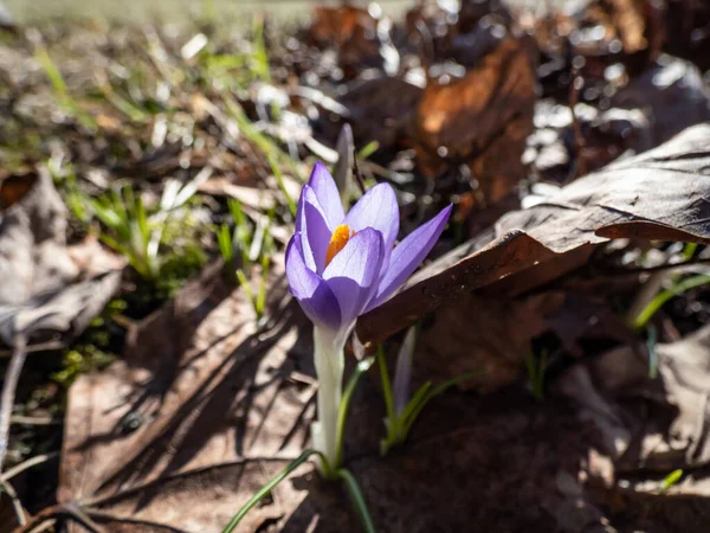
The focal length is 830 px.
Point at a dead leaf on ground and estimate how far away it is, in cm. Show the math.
Pixel: (481, 120)
Edges: (432, 177), (521, 42)
Apparent size = √((521 - 432)² + (177 - 42)²) = 162 px
Physical size ≈ 6.5 cm
Depth = focal length × physical size / apparent size = 830 × 6.5 / 162 = 33.3 cm
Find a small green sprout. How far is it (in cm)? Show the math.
Pixel: (401, 393)
Edges: (386, 454), (415, 329)
Apparent size = √((415 - 386)² + (454 - 329)²) = 128 px
Physical size ≈ 4.1 cm
Depth = focal length × physical size / apparent size = 830 × 4.1 / 128 = 26.6 cm
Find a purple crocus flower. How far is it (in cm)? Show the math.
Pixel: (346, 276)
Edges: (324, 470), (374, 186)
Apparent size = √((374 - 324)² + (470 - 186)²) = 288 px
Physical size ≈ 7.7 cm
Depth = focal length × physical size / apparent size = 830 × 7.7 / 288 = 22.2 cm
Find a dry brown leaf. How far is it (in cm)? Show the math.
Pixel: (258, 425)
Edges: (69, 411), (575, 473)
Apparent size = √((575 - 69)² + (473 - 411)²) = 510 px
Physical size ≈ 16.6 cm
Depth = focal length × physical size / apparent size = 830 × 16.6 / 510 = 27.0 cm
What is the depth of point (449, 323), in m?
0.28
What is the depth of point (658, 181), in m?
0.23
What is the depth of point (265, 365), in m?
0.28
